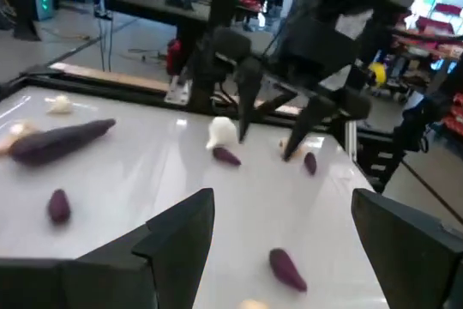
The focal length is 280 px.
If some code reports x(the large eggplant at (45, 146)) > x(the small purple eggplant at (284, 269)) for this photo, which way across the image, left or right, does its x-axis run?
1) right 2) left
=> 2) left
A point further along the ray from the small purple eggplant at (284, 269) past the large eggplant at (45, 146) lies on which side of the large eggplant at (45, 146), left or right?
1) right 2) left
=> 2) left
